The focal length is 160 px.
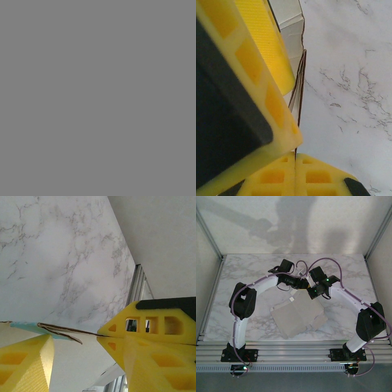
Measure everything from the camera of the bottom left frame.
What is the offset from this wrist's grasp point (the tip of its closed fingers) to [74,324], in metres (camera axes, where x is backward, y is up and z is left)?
(-0.191, -0.025, 0.038)

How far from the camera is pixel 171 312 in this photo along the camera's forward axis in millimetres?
96

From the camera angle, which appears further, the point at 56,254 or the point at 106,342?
the point at 56,254

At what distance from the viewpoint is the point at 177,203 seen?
0.48 meters

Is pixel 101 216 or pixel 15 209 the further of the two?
pixel 101 216

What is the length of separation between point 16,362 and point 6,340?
0.437 feet

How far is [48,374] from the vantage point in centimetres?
8.3

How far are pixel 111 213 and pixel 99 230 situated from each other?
0.381 ft

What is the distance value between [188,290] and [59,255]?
0.63 metres

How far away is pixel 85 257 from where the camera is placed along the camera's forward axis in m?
0.34

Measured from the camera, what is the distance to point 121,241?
0.53m

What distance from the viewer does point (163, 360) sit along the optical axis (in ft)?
0.24

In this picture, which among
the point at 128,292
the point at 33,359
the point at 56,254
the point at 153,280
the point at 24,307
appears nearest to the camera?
the point at 33,359

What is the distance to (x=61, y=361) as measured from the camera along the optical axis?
0.807ft

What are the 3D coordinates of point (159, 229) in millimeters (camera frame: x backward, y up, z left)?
(-548, 217, -208)

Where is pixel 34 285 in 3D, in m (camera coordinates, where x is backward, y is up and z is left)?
(-0.222, 0.013, 0.091)

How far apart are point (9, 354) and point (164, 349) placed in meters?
0.07

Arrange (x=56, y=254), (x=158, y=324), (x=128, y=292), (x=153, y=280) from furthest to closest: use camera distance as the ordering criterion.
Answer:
(x=153, y=280), (x=128, y=292), (x=56, y=254), (x=158, y=324)

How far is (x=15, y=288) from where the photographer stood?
198 mm

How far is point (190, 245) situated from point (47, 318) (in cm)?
54.7

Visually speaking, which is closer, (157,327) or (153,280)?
(157,327)

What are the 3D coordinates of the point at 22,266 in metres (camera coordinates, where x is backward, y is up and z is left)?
(-0.209, 0.037, 0.102)

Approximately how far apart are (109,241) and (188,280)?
0.42 m

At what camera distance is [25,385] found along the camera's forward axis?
55 millimetres

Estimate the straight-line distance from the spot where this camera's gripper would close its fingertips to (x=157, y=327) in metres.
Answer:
0.04

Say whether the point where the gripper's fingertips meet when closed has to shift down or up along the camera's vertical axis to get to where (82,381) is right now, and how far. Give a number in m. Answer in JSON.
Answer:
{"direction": "down", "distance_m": 0.127}

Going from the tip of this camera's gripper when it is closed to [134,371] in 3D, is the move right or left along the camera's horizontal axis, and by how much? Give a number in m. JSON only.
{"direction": "right", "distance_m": 0.022}
